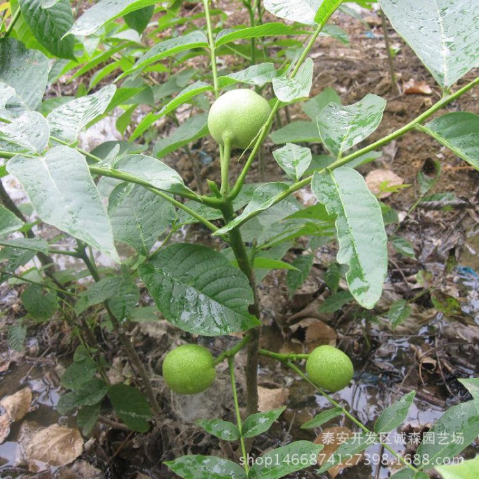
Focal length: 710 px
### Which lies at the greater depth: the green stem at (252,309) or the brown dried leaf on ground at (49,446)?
The brown dried leaf on ground is farther.

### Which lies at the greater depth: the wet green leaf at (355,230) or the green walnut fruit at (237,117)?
The green walnut fruit is farther.

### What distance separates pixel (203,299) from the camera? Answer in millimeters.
It's 581 mm away.

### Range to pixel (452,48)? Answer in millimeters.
499 mm.

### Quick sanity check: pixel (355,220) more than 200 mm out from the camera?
Yes

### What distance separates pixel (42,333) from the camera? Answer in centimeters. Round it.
It's 93 cm away.

